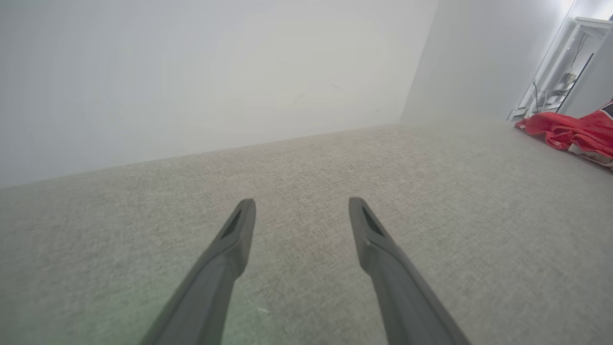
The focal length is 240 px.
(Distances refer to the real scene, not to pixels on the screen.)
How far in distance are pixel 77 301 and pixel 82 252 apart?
3.1 cm

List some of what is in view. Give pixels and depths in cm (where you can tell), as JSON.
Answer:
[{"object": "white wall", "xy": [191, 72], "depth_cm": 31.9}, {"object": "garment", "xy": [570, 126]}]

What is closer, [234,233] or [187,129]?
[234,233]

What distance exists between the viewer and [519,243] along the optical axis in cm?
13.4

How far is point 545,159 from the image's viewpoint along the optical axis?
22.7cm

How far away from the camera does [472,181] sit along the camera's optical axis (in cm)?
18.6

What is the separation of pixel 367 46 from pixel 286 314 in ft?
1.606

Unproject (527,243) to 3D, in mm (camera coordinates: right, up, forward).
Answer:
(135, -47, 135)

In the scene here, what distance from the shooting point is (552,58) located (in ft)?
3.171

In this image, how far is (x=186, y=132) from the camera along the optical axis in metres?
0.355

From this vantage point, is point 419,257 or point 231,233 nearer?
point 231,233

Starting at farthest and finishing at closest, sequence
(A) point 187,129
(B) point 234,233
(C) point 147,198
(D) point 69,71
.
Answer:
(A) point 187,129 > (D) point 69,71 > (C) point 147,198 > (B) point 234,233

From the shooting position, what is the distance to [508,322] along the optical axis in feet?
0.320

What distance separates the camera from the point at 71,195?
0.530ft

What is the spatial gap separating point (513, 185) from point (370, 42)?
1.257ft

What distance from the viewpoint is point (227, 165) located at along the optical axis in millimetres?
197

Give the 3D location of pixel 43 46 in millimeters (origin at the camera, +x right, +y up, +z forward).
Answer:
(-272, 124, 229)

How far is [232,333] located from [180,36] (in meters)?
0.329
